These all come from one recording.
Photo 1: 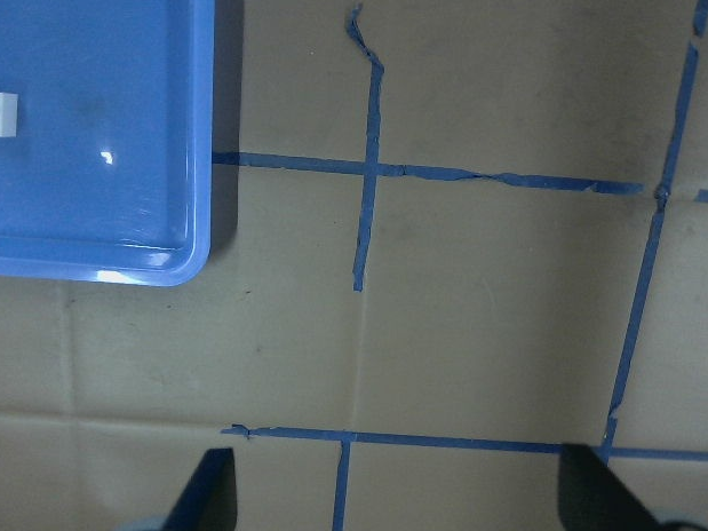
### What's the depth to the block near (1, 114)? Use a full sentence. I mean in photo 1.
The distance from the camera to the block near (1, 114) is 39.8 centimetres.

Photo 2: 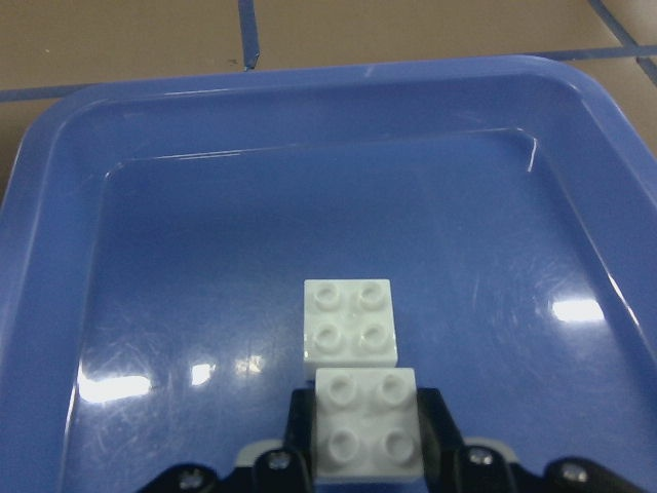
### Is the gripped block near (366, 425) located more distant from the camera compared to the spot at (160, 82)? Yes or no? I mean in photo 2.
No.

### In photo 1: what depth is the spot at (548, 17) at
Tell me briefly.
The spot at (548, 17) sits 38.8 centimetres from the camera.

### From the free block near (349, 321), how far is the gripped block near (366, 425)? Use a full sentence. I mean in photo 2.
Measured in 3D, the distance from the free block near (349, 321) to the gripped block near (366, 425) is 3.7 centimetres.

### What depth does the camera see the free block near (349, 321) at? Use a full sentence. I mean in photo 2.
The image puts the free block near (349, 321) at a depth of 16.7 centimetres.

